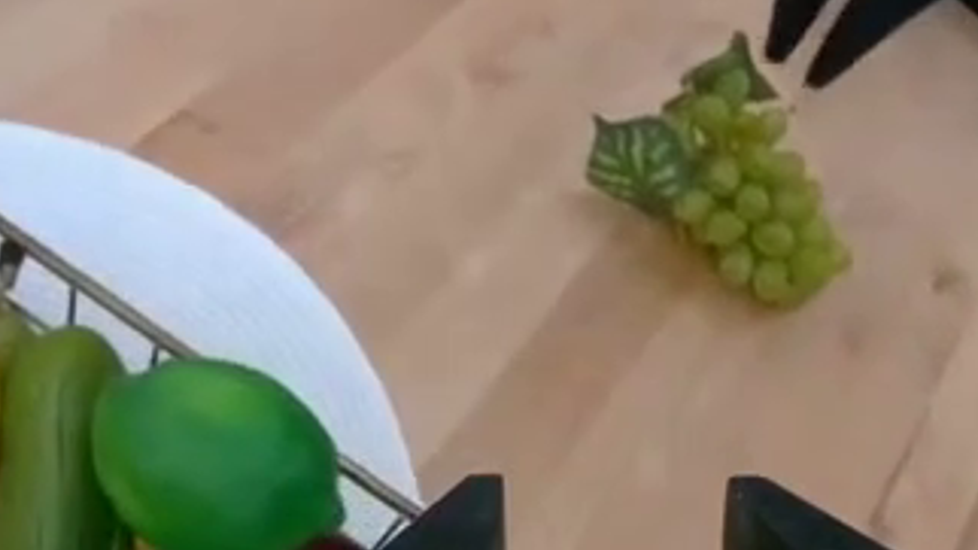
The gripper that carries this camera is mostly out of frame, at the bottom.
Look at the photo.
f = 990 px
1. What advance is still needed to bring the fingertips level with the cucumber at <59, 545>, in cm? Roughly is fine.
12 centimetres in the pointing direction.
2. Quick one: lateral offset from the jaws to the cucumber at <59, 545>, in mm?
Probably 128 millimetres to the left.
